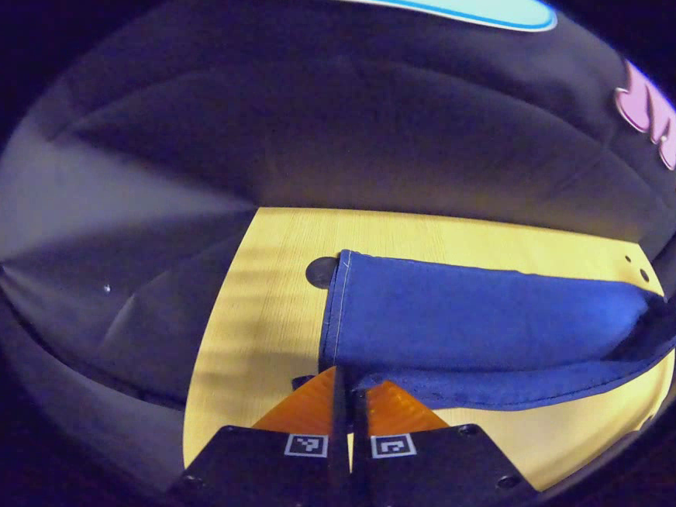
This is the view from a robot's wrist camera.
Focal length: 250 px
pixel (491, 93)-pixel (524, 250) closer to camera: pixel (491, 93)
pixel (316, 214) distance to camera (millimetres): 542
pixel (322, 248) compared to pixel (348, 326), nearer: pixel (348, 326)
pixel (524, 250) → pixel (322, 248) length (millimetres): 479
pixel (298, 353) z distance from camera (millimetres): 337
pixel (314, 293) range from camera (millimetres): 412
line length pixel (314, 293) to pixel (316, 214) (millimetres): 218
